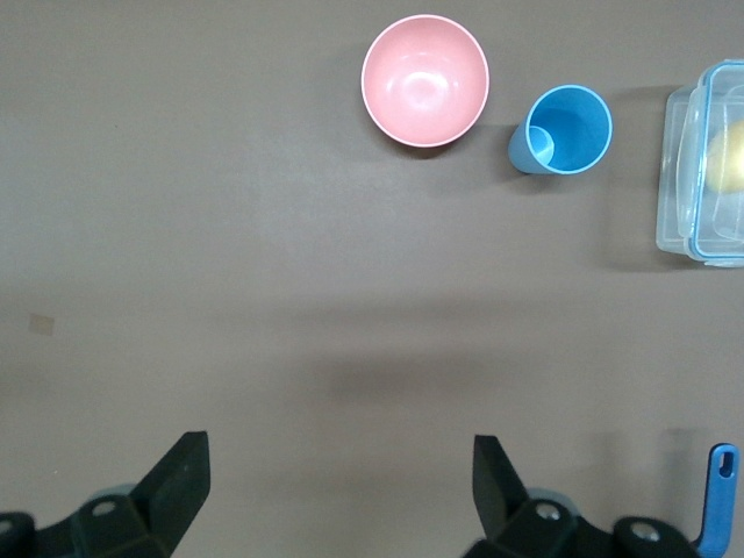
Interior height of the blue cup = 10.2 cm
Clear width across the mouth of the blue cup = 7.6 cm
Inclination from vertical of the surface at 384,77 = 54 deg
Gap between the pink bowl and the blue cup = 3.8 cm
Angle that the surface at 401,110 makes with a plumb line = 78 deg
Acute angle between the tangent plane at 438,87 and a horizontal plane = 13 deg
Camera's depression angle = 84 deg
